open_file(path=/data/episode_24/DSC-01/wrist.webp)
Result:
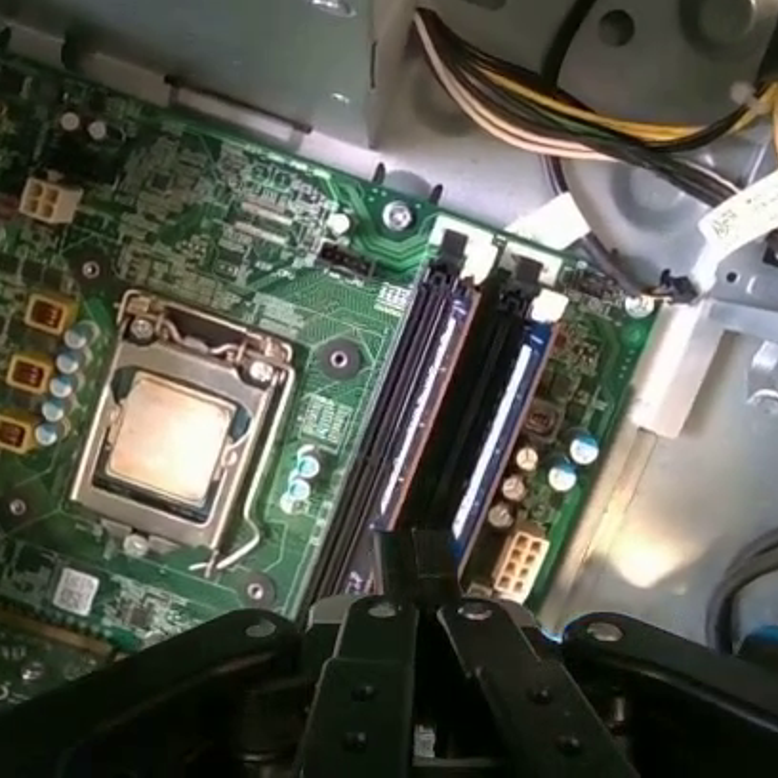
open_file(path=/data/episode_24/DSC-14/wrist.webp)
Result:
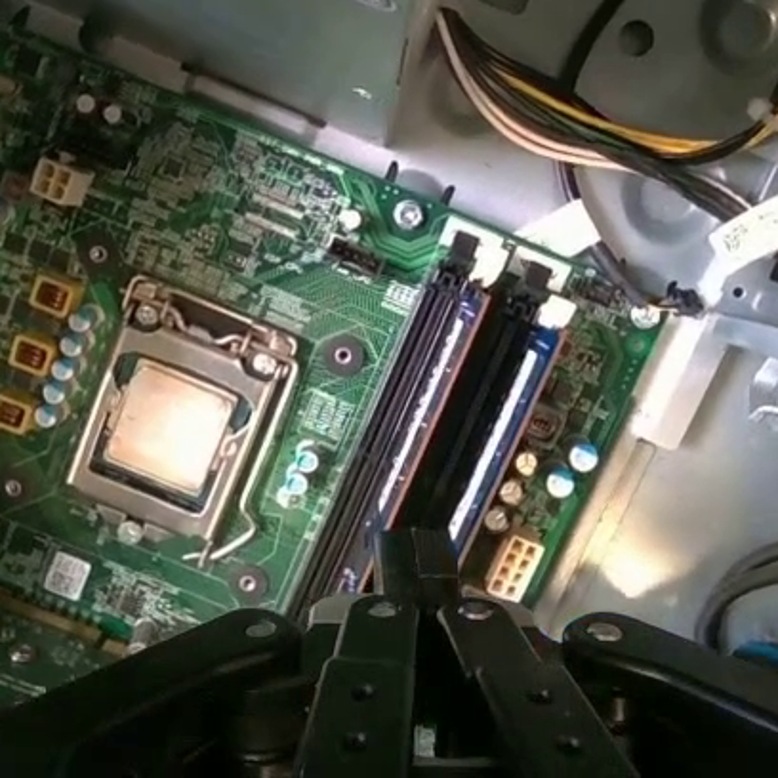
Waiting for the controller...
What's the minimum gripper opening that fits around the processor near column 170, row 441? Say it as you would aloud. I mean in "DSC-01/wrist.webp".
Three centimetres.

